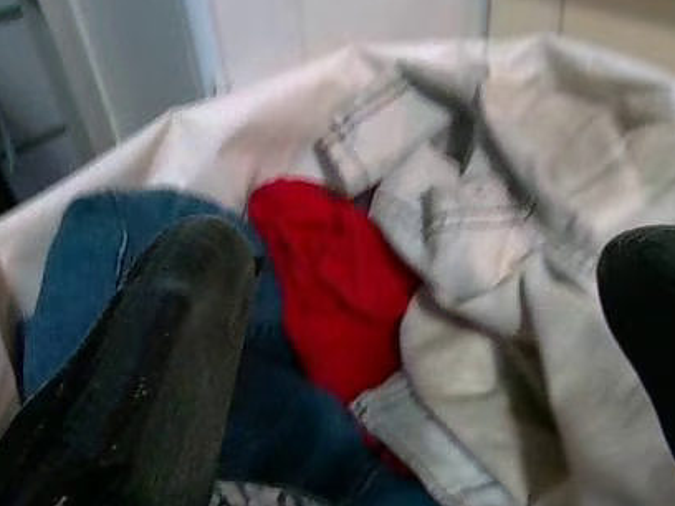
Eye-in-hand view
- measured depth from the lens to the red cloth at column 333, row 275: 12.8 inches
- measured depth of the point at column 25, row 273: 11.1 inches
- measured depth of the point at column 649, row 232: 3.7 inches
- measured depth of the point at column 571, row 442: 8.0 inches
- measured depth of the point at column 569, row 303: 9.1 inches
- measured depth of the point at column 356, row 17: 15.8 inches
